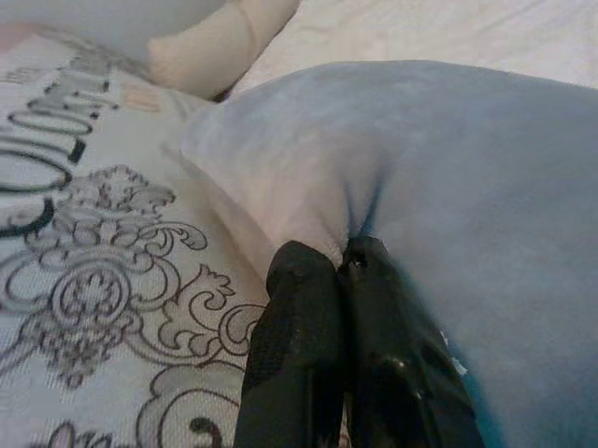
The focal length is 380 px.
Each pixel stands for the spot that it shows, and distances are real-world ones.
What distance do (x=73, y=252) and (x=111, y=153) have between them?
12.5cm

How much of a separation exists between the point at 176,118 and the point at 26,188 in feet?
0.756

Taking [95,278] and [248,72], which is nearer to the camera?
[95,278]

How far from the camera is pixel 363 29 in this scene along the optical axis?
626 millimetres

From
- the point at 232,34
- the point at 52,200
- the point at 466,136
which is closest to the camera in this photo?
the point at 466,136

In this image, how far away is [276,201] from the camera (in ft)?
0.401

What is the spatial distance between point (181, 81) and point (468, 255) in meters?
0.898

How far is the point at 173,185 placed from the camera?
270 millimetres

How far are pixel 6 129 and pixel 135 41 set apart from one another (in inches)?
28.53

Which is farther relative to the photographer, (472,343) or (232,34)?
(232,34)

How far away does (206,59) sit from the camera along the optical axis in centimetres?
85.9

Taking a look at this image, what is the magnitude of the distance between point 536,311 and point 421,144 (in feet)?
0.214

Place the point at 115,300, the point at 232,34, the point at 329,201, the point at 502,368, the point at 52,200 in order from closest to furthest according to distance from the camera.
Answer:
the point at 502,368
the point at 329,201
the point at 115,300
the point at 52,200
the point at 232,34

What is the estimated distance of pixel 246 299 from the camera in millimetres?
192

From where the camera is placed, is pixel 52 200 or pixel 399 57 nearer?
pixel 52 200

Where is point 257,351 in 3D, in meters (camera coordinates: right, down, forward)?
(-0.008, 0.022, 0.066)

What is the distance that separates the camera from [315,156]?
4.74 inches

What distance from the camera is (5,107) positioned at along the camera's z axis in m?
0.291

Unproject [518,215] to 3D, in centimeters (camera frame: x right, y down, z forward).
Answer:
(5.5, -0.2, 9.5)

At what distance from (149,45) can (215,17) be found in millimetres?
163

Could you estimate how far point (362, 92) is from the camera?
16.0 cm

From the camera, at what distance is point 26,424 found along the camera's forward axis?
0.116 meters

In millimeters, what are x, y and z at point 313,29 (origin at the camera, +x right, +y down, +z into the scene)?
(24, -396, 765)
